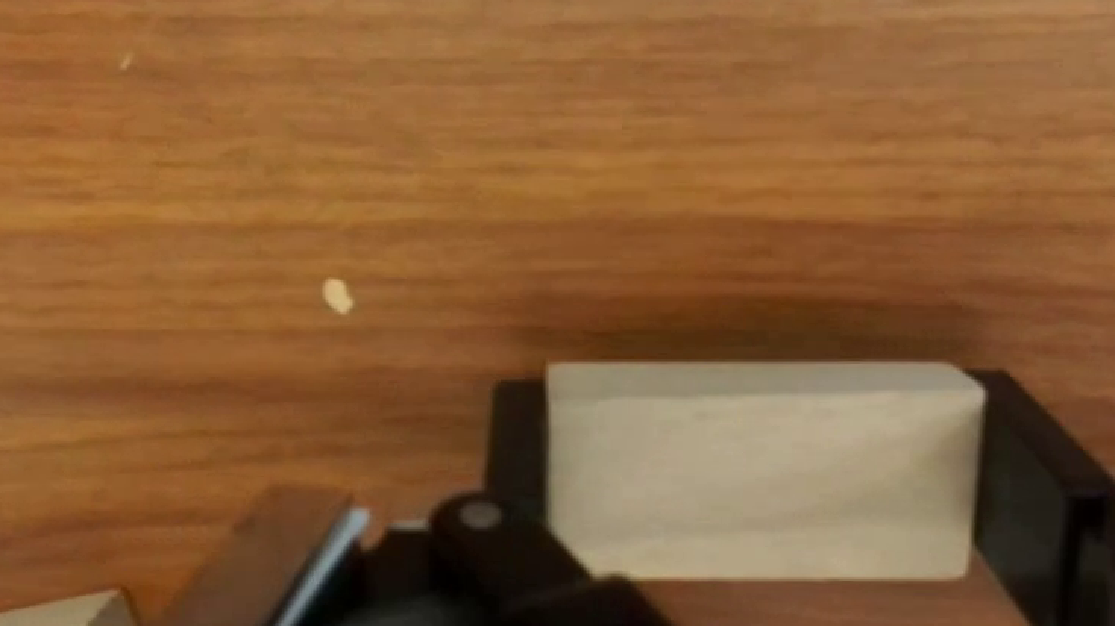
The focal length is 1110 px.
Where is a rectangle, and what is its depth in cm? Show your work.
Position in the image: (765, 472)
Endpoints: (765, 363), (765, 579)
Size in the image = 579 - 363 = 216 px
Physical size ≈ 3.1 cm
Depth = focal length × physical size / size in the image = 1110 × 3.1 / 216 = 15.9 cm
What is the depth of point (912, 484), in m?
0.156
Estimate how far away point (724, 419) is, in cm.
15.5
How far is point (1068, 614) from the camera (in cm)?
13.2
